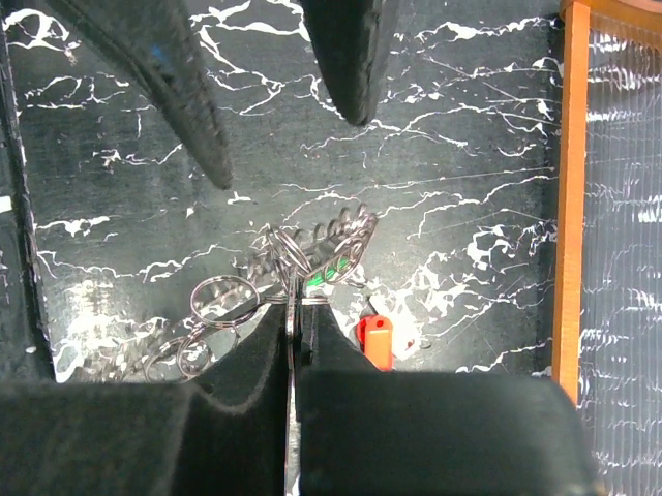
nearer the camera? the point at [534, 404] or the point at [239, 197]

point at [534, 404]

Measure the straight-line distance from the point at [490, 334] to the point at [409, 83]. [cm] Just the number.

21.6

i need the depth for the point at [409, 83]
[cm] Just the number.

36.7

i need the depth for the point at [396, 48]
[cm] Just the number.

36.6

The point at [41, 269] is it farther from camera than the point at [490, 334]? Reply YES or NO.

NO

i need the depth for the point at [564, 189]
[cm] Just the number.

37.7

